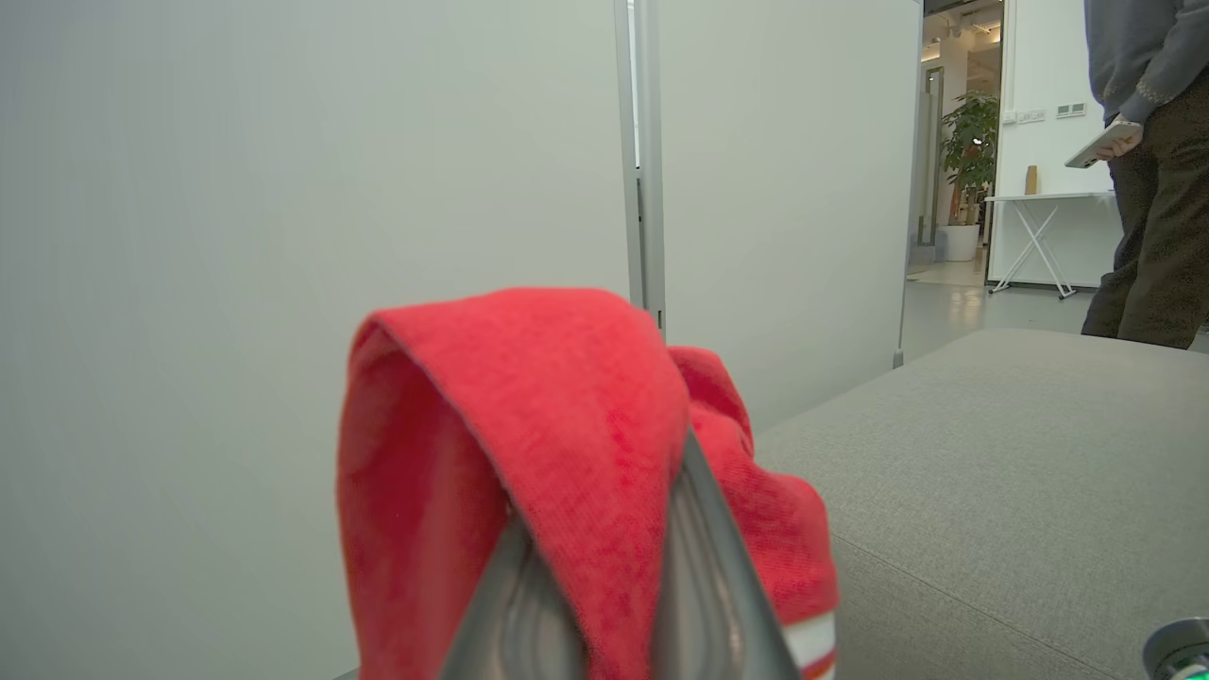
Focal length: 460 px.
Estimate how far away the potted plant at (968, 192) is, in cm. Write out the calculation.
Physical span ≈ 154.2 cm
Edge pixels: (968, 260), (970, 91)
Span in pixels = sqrt((970 - 968)^2 + (260 - 91)^2) = 169 px
Depth = focal length * physical span / span in pixels = 460 * 154.2 / 169 = 419.7 cm
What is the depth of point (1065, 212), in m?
3.069
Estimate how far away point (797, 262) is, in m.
1.069
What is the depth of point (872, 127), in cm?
116.9
